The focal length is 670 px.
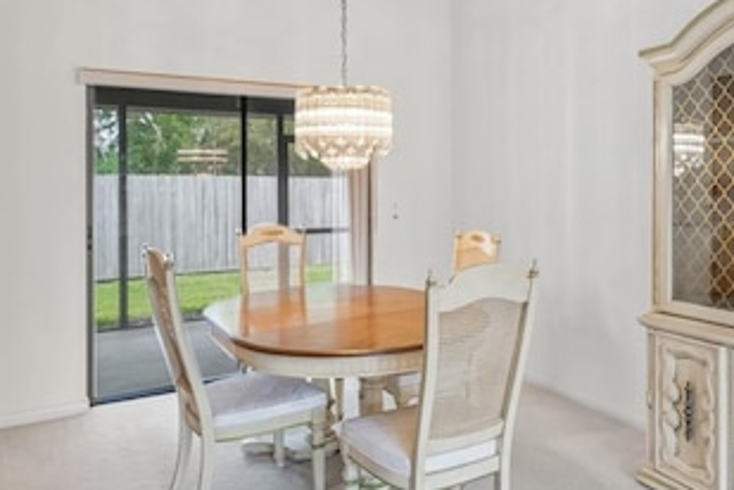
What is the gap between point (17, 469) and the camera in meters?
3.46

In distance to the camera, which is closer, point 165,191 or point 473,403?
point 473,403

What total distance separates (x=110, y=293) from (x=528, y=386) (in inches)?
103

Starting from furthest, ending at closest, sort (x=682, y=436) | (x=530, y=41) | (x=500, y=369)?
(x=530, y=41), (x=682, y=436), (x=500, y=369)

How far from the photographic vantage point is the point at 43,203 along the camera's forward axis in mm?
4067

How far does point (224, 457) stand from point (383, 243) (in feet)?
6.51

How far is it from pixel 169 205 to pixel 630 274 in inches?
112

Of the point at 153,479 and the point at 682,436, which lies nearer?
the point at 682,436

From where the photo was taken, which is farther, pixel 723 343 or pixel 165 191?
pixel 165 191

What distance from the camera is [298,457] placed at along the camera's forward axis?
3.36 meters

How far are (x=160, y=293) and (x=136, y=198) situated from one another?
199 centimetres

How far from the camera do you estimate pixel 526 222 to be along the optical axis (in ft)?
14.1

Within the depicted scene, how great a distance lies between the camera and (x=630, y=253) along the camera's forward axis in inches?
135

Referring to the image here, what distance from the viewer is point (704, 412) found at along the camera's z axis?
8.15 ft

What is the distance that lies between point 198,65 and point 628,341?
120 inches

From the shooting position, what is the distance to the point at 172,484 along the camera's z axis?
296cm

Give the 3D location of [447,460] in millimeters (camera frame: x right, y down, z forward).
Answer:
(274, 684, 2194)

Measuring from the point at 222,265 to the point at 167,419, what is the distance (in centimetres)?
103

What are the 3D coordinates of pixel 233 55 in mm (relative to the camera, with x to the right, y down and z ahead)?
(-814, -1216, 4391)

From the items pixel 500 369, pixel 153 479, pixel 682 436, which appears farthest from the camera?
pixel 153 479

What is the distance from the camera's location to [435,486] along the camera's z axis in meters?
2.16

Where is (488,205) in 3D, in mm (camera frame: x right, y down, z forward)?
(882, -285, 4688)

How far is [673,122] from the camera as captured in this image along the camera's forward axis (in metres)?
2.61
